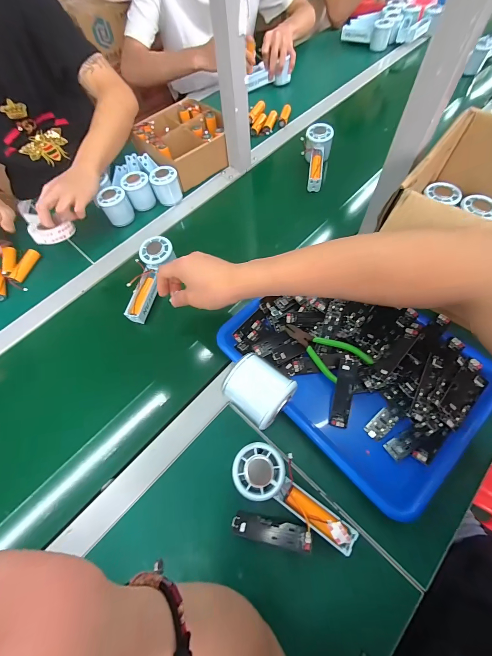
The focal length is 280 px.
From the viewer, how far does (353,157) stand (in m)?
1.49

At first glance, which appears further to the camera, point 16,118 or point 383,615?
point 16,118

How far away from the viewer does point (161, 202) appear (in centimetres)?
61.7

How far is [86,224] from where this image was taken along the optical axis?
22.72 inches

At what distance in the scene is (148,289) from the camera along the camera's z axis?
482 mm

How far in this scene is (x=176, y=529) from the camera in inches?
13.18

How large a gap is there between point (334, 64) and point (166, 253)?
1076 millimetres

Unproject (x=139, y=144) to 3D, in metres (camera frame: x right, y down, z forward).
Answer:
(-0.249, -0.430, 0.650)

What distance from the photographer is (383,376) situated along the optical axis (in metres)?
0.38

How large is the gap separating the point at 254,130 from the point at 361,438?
739 mm

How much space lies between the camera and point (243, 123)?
0.57m

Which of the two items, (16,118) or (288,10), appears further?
(288,10)

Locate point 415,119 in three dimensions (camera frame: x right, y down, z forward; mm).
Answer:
(213, -262, 349)

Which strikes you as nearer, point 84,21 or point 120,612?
point 120,612

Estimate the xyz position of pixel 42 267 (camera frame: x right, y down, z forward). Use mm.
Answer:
(-418, -125, 570)

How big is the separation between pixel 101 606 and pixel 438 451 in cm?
37.9

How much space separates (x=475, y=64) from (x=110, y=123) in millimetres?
985

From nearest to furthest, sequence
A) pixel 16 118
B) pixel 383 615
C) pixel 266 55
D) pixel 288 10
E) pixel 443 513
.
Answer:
pixel 383 615
pixel 443 513
pixel 16 118
pixel 266 55
pixel 288 10

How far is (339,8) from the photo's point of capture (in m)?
0.99

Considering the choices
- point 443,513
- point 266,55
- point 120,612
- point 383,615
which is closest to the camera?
point 120,612

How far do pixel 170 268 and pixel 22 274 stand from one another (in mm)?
379

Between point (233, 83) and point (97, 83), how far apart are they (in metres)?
0.33

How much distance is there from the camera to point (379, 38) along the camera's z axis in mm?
899
